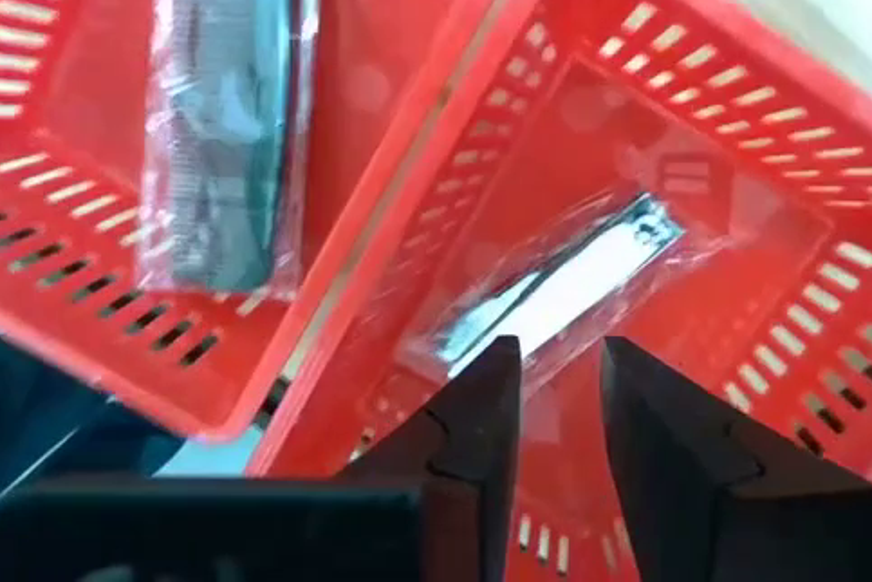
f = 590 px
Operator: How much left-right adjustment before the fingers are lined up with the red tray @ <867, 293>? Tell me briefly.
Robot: Maybe 0.080 m to the right.
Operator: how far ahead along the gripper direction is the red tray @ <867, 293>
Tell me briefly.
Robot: 0.037 m more.
